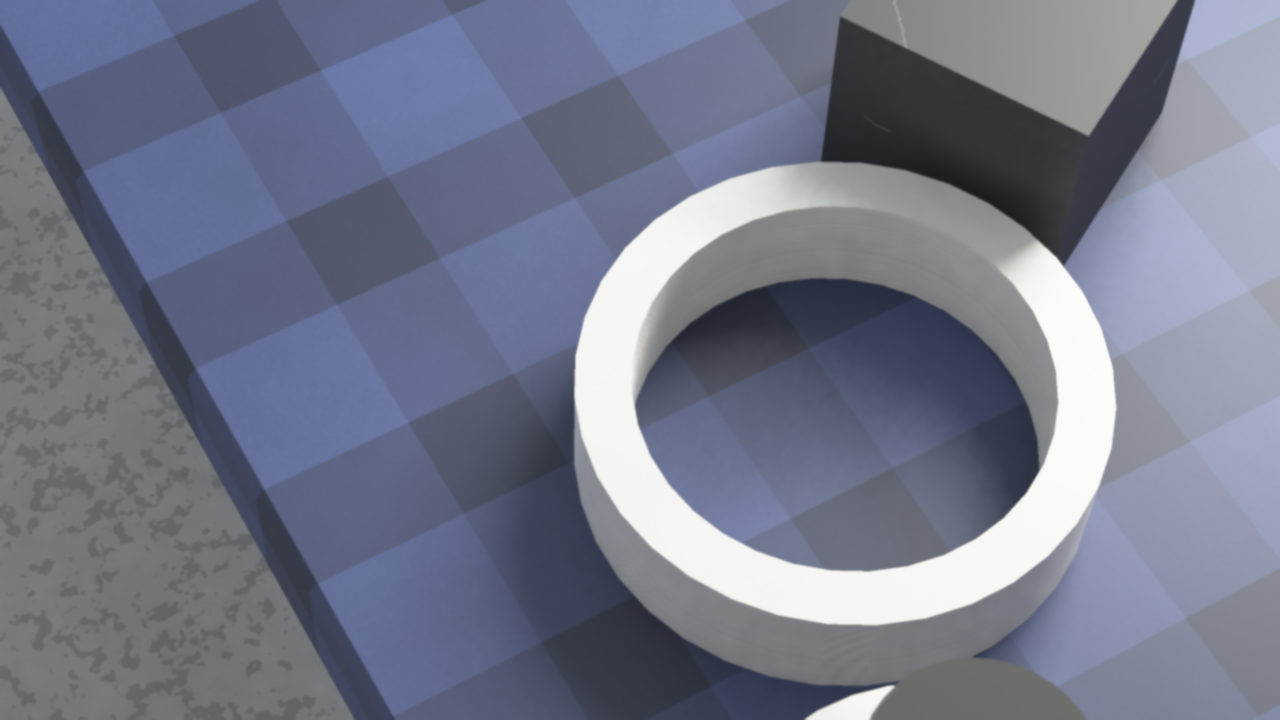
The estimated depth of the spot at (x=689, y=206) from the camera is 528 mm.
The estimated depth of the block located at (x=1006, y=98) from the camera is 510 mm.
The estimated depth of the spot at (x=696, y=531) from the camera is 492 mm.
